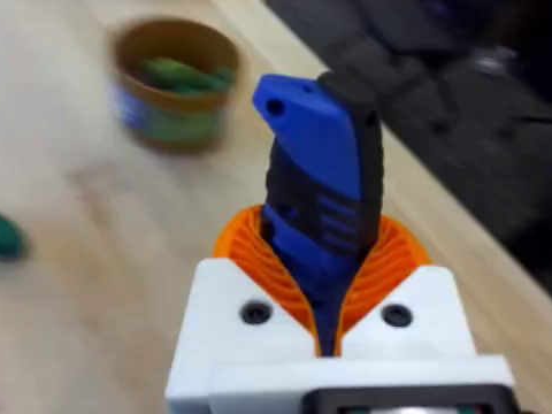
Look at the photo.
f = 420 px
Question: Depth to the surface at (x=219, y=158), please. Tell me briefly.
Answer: The estimated depth of the surface at (x=219, y=158) from the camera is 50.6 centimetres.

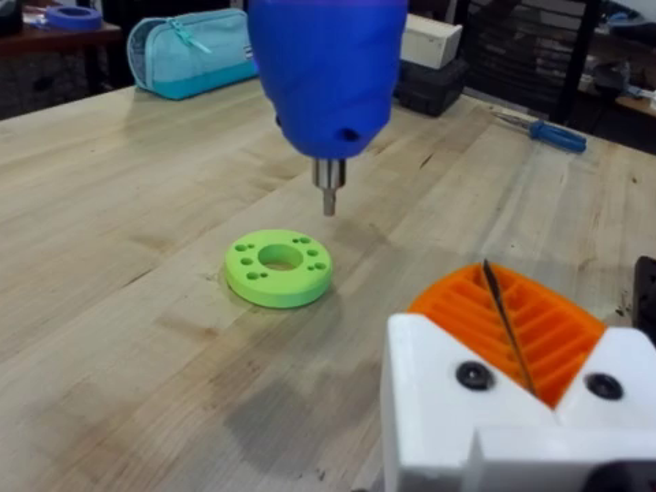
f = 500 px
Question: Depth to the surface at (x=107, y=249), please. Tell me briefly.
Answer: The estimated depth of the surface at (x=107, y=249) from the camera is 43.5 centimetres.

